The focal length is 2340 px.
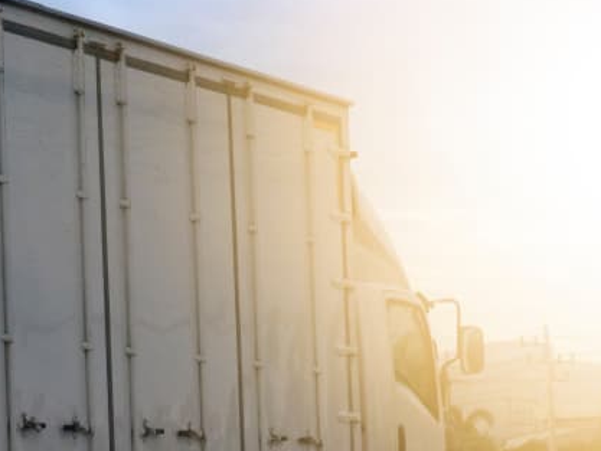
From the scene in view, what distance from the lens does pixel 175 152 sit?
14.3 m

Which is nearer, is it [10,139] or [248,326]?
[10,139]

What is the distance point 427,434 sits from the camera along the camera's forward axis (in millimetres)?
18254

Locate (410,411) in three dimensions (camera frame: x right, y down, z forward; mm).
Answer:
(830, 1410, 17797)

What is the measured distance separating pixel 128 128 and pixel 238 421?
84.7 inches

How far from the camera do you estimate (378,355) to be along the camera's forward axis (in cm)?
1718

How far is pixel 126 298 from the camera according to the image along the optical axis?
1358 centimetres

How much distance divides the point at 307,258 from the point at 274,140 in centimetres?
89

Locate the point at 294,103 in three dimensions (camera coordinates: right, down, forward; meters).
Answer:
(-0.04, -0.83, 16.01)

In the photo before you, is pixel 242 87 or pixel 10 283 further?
pixel 242 87

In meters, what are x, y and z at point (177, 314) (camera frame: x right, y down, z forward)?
(-0.74, 0.54, 14.12)

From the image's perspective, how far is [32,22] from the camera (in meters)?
13.0

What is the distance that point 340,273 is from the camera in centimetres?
1643

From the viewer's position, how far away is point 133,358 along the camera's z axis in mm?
13587

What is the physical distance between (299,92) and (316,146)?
0.41 meters

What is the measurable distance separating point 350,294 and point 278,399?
1438mm

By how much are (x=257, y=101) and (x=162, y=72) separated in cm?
128

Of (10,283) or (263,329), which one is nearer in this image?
(10,283)

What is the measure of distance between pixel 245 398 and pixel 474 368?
3.76m

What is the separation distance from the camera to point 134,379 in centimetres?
1358

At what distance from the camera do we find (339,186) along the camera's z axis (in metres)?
16.5
